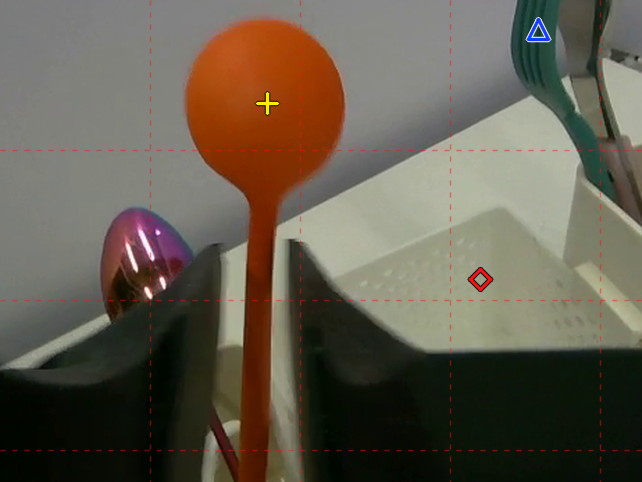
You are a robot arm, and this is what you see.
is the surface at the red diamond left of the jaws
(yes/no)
No.
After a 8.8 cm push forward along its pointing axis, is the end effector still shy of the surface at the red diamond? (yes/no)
No.
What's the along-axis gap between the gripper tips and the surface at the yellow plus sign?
About 1.8 cm.
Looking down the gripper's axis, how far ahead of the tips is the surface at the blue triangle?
About 5.2 cm.
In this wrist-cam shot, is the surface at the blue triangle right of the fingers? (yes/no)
Yes.
